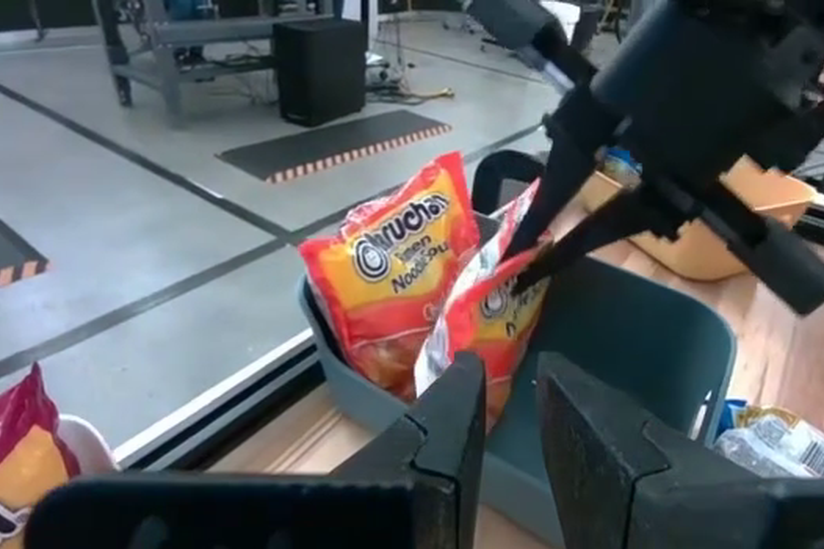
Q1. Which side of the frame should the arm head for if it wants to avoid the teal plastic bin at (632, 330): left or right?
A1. left

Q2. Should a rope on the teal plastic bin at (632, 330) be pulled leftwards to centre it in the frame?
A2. yes

